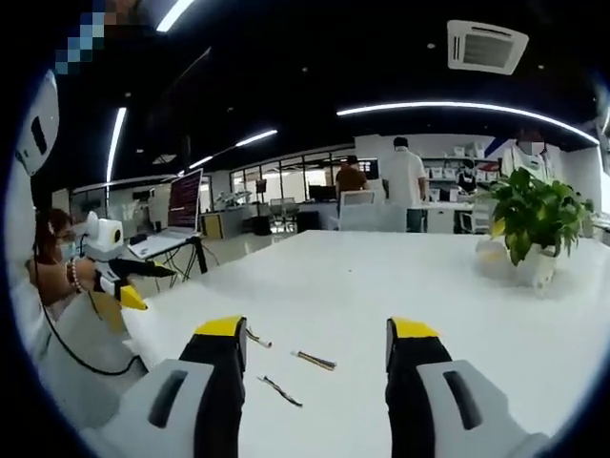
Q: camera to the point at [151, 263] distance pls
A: 11.9 inches
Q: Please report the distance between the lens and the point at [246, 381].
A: 9.2 inches
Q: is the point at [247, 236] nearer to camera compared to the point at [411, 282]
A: no
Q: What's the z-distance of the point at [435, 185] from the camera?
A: 180.1 inches
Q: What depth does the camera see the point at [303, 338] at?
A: 13.4 inches
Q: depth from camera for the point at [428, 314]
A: 13.8 inches
